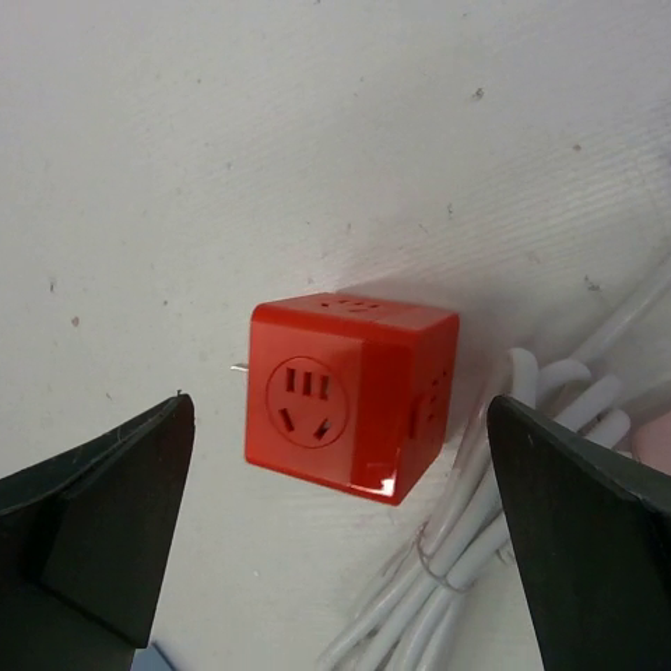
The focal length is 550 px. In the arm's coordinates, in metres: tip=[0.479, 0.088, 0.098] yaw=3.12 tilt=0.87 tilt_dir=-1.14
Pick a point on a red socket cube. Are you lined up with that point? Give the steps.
Red socket cube: at (351, 371)
Going straight down, the gripper lands at: (372, 395)
Error right in the picture: about -0.007 m
Error up in the picture: about 0.007 m
Picture right, in the arm's axes = (cos(yaw), sin(yaw)) = (cos(3.12), sin(3.12)) = (-1.000, 0.022)
Picture up, in the arm's axes = (-sin(yaw), cos(yaw)) = (-0.022, -1.000)
Move = error right * picture right + error up * picture up = -0.007 * (-1.000, 0.022) + 0.007 * (-0.022, -1.000) = (0.007, -0.007) m
Goal = tip + move = (0.479, 0.088) + (0.007, -0.007) = (0.486, 0.081) m
Distance to move = sqrt(0.007^2 + (-0.007)^2) = 0.010 m
Lined up (within 0.02 m)? 0.010 < 0.02, so yes
